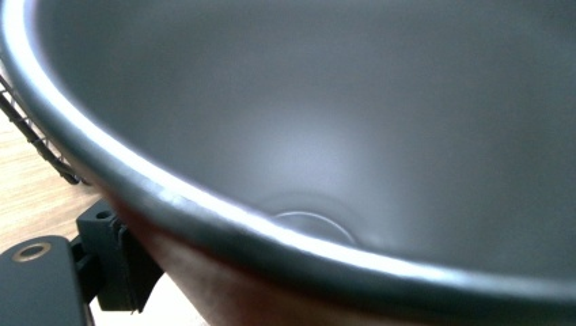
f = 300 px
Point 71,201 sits 6.5 inches from the camera.
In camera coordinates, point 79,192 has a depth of 6.6 inches.
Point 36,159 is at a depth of 7.2 inches.
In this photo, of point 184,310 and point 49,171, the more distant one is point 49,171.
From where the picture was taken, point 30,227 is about 6.1 inches away.
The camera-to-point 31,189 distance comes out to 6.6 inches.
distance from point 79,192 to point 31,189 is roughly 1.1 inches
